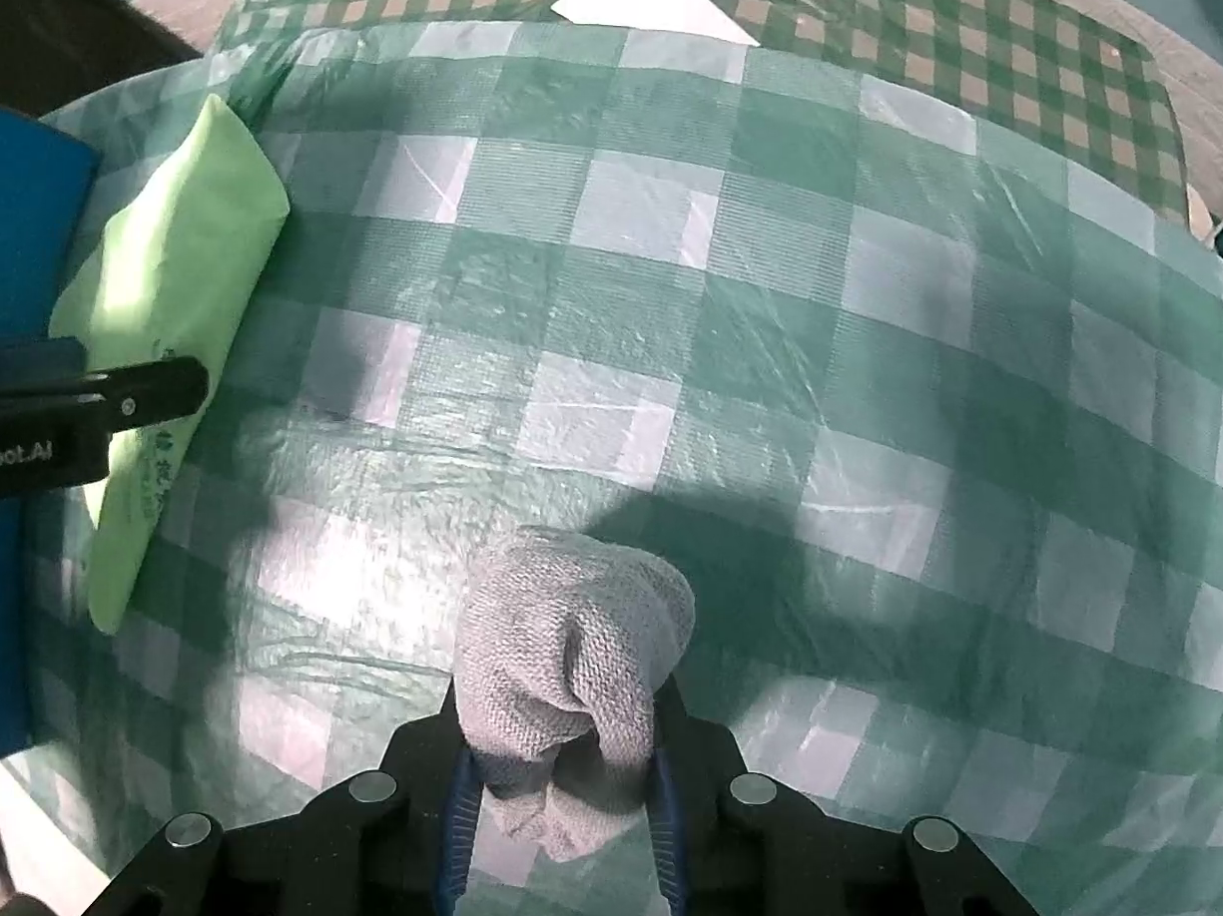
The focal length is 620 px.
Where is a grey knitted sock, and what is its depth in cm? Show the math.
Position in the image: (575, 627)
Endpoints: (455, 663), (653, 720)
Apparent size = √((653 - 455)² + (720 - 663)²) = 206 px
Actual size ≈ 3.1 cm
Depth = focal length · actual size / apparent size = 620 · 3.1 / 206 = 9.3 cm
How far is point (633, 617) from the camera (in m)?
0.092
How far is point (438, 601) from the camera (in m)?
0.158
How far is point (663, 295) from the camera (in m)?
0.141
